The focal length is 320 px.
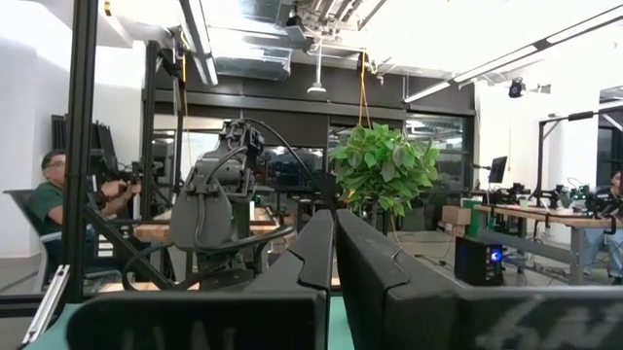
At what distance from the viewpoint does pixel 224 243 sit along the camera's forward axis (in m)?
0.33

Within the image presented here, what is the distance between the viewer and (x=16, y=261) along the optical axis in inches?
133.24

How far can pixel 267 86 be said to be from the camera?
5.02 m

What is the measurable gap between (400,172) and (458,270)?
3565 millimetres

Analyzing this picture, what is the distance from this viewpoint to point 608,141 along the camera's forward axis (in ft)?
13.05

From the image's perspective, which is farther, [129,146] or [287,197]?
[287,197]

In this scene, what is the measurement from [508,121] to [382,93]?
200.3 centimetres

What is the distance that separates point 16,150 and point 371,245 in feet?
14.74

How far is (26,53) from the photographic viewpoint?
10.954 ft

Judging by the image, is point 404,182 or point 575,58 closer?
point 404,182

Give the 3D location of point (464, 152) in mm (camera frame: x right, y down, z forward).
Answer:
(2672, -353, 5441)

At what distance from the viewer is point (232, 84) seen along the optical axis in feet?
16.22

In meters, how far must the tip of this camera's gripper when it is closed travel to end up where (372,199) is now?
0.55

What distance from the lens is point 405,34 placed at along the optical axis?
13.403ft

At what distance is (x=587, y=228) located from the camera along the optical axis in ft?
9.06

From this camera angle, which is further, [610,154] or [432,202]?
[432,202]

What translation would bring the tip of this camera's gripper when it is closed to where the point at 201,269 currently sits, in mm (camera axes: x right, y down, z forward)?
(-128, 87, 235)

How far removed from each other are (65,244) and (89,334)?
2.697 feet

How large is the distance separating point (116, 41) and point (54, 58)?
67.7 cm

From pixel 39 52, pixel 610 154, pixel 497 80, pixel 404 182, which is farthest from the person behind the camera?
pixel 497 80

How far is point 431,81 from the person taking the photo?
5.38 meters

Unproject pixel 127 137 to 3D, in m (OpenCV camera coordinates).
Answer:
(-2.179, -0.419, 3.769)

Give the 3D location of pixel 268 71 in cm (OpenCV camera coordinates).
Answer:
(-61.3, -150.3, 471.2)

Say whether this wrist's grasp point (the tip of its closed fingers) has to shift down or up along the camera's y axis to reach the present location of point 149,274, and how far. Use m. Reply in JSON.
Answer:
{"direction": "down", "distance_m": 0.215}

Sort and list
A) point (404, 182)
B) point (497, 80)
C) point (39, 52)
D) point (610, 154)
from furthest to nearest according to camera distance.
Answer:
point (497, 80) > point (610, 154) > point (39, 52) > point (404, 182)

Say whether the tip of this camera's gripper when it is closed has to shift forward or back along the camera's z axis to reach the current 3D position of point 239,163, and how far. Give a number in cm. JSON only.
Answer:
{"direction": "forward", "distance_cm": 28.4}

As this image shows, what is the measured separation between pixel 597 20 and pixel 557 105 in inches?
59.81
